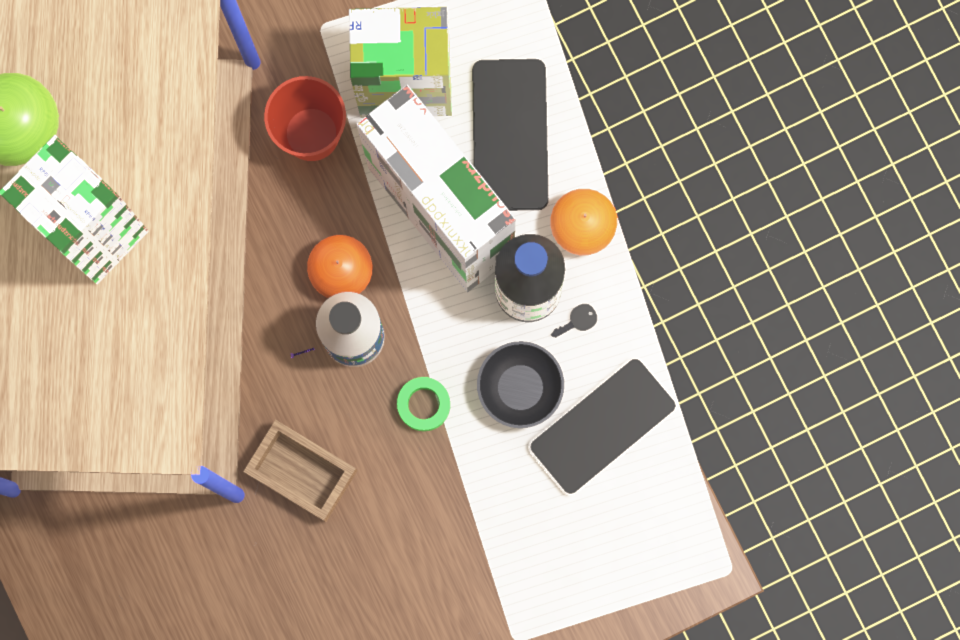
Please give distance of the box at (74, 209) from the phone at (602, 426). Report lengths in m. Roughly is fine.

0.7

Please give distance of the bowl at (520, 384) from the spot at pixel (460, 153). Report lengths in m. Roughly is fine.

0.3

Please give distance of the spot at pixel (296, 99) from the spot at pixel (854, 52). Report lengths in m. Roughly is fine.

0.9

Please give distance of the spot at pixel (222, 116) from the spot at pixel (565, 292). Report lengths in m. Roughly is fine.

0.4

Please give distance of the spot at pixel (437, 63) from the spot at pixel (814, 270). Report lengths in m. Roughly is fine.

0.9

